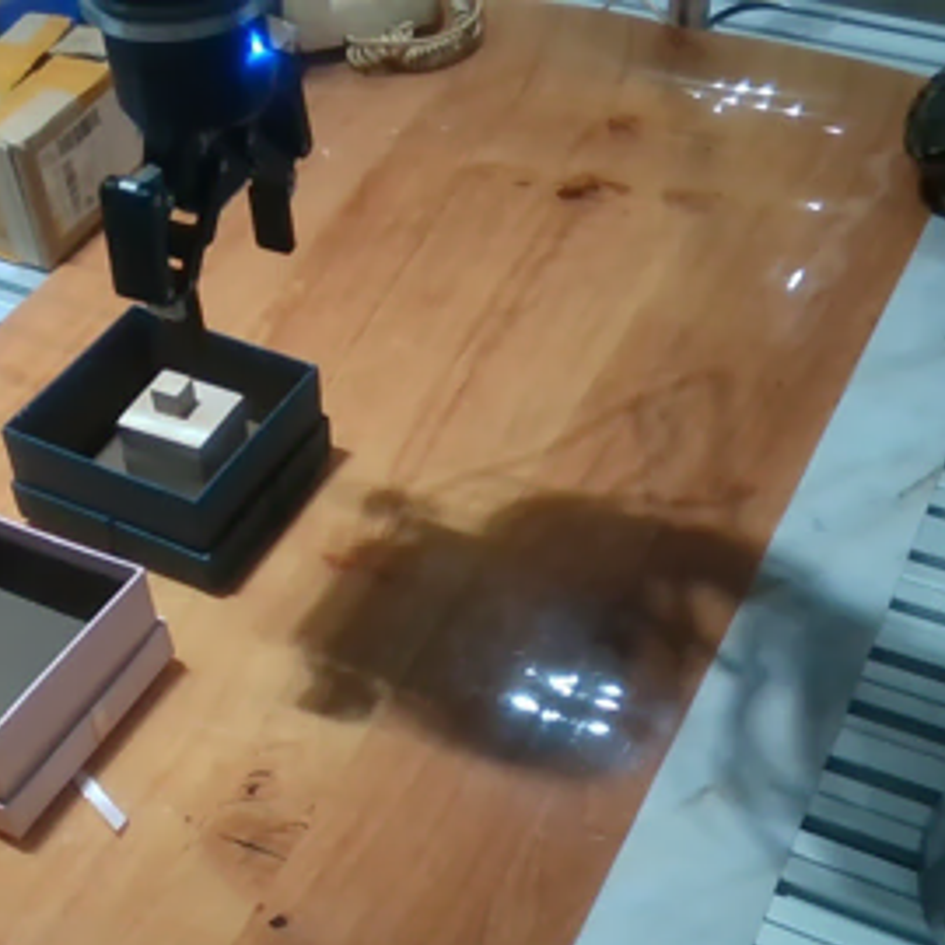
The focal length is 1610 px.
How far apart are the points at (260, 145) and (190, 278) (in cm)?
7.4
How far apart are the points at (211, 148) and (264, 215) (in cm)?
9.3
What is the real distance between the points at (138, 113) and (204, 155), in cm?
3.8
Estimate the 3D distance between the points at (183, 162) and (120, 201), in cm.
3.6
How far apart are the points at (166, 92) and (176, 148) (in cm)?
2.9
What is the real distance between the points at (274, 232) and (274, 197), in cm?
2.2
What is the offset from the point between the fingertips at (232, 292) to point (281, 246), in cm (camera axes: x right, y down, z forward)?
2.3, -2.9, 2.1
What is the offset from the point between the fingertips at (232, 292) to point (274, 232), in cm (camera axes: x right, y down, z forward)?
2.0, -3.5, 1.6
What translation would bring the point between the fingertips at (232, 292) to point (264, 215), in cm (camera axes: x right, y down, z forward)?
1.5, -4.3, 1.1
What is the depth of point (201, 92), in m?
0.713
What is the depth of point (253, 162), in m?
0.795
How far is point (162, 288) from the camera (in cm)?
75.3
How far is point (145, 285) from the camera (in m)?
0.756
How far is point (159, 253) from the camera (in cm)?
74.2
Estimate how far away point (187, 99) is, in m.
0.714
